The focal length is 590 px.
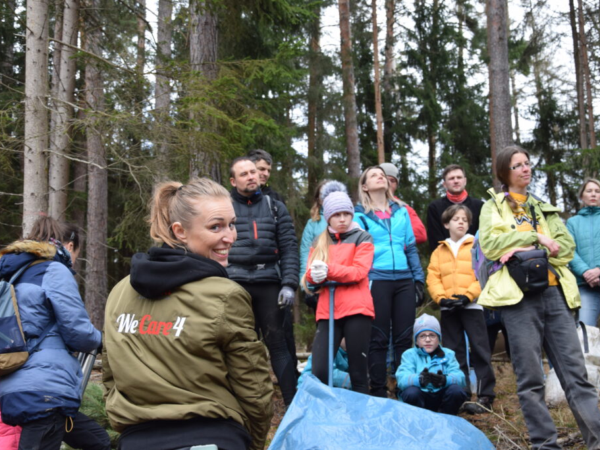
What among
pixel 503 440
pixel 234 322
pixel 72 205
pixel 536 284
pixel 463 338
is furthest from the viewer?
pixel 72 205

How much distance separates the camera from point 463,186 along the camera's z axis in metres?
6.67

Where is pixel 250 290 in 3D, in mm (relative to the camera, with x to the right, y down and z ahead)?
(-436, 582, 5178)

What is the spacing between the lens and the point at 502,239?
4.00 meters

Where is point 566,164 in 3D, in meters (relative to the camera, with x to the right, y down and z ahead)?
(4.95, -1.13, 10.90)

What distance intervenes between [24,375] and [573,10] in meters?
14.5

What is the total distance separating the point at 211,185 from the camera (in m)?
2.42

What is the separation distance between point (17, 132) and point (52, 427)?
17.1ft

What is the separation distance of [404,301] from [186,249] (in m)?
3.42

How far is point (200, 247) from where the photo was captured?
2.33m

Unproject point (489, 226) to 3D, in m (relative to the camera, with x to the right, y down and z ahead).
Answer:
(1.32, 0.01, 4.11)

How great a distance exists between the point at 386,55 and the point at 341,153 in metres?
4.35

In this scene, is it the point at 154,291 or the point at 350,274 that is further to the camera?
the point at 350,274

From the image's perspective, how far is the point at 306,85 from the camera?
14469 millimetres

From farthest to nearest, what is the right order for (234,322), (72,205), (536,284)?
1. (72,205)
2. (536,284)
3. (234,322)

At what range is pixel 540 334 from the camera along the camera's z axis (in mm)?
3899

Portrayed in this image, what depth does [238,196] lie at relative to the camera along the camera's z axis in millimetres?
5443

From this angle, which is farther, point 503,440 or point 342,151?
point 342,151

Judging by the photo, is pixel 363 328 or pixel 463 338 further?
pixel 463 338

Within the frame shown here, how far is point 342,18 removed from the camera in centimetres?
1436

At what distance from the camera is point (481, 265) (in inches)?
170

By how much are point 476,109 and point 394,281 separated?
540 inches

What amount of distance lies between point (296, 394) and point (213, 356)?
1.95m
